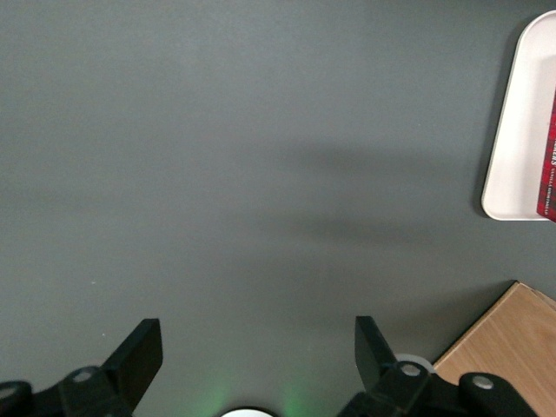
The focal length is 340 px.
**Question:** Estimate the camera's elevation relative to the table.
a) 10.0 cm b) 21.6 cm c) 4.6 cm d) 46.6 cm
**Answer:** d

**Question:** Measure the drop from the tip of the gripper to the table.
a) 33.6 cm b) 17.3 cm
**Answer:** a

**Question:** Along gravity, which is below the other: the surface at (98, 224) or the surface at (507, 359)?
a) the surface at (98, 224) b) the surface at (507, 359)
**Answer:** a

